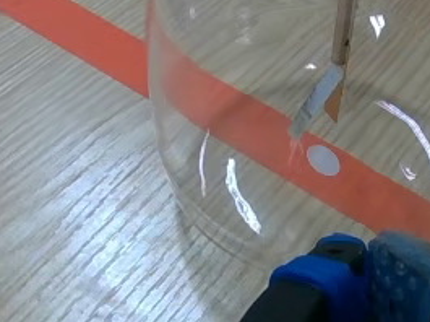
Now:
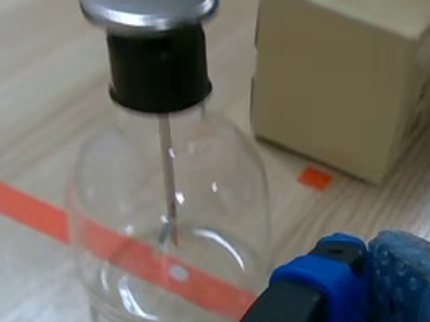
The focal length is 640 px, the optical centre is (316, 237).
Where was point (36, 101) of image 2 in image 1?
out of view
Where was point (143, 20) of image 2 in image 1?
out of view
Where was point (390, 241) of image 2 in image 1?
on the gripper
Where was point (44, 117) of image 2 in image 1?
out of view
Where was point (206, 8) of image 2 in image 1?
out of view
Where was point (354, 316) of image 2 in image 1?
on the gripper
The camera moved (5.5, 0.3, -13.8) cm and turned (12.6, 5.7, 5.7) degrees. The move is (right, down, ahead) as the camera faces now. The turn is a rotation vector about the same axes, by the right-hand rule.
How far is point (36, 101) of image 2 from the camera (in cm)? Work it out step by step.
Same point in image 1: out of view, so can't triangulate
Estimated depth ≈ 44.0 cm
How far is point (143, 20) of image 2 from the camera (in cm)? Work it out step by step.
Same point in image 1: out of view, so can't triangulate
Estimated depth ≈ 21.6 cm
